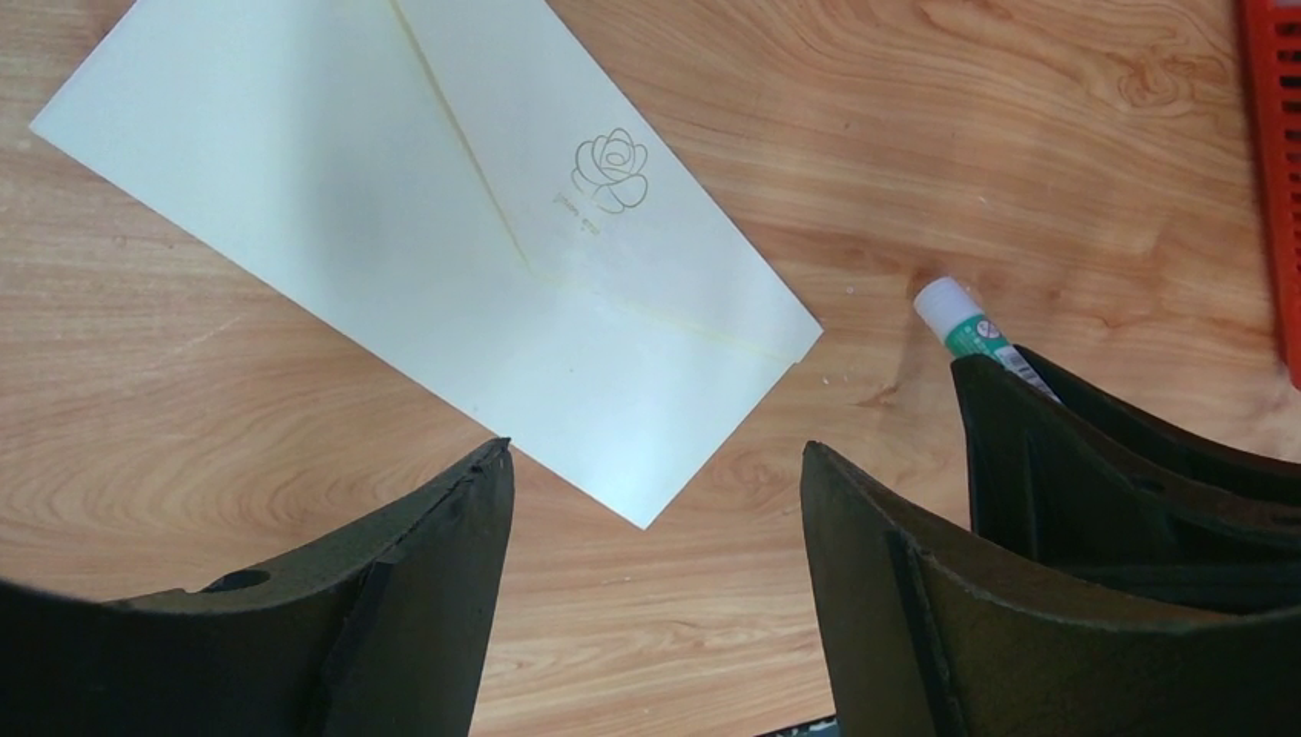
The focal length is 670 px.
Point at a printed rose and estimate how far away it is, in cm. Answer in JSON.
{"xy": [608, 177], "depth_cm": 21.2}
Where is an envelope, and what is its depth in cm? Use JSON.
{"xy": [399, 149], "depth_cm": 18.5}
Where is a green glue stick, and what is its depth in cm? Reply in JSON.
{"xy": [955, 318], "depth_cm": 26.4}
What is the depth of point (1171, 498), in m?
0.186
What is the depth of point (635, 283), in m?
0.230
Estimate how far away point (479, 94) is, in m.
0.188
